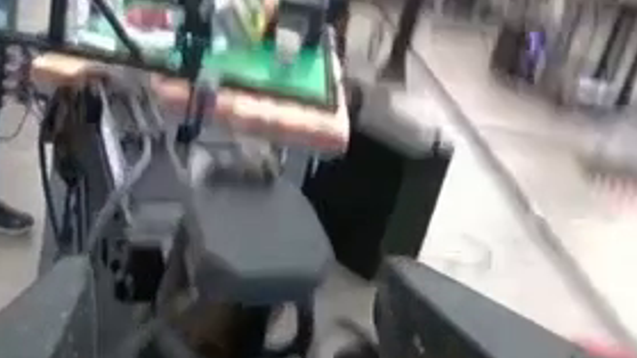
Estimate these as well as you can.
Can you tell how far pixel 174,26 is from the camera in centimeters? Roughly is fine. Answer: 205 cm
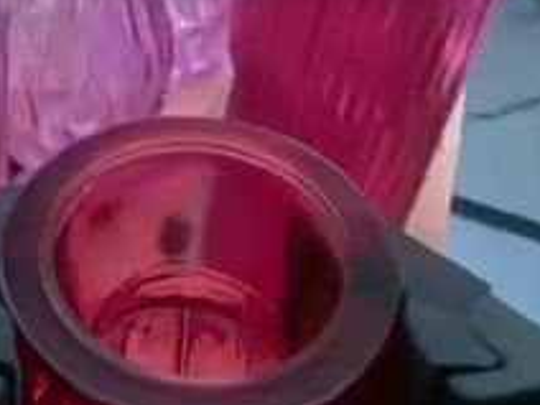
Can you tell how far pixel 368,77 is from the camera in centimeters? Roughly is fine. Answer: 19 cm
